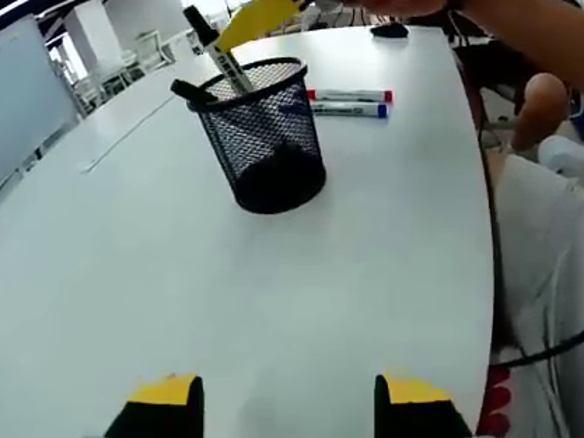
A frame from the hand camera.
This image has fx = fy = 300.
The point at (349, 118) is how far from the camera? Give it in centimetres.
31.5 cm

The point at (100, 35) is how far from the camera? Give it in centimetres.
420.2 cm

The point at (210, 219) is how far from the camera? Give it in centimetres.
24.6 cm

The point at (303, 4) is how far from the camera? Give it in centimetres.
15.2 cm

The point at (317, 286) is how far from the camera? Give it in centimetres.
17.8 cm

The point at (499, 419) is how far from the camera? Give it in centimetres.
15.5 cm

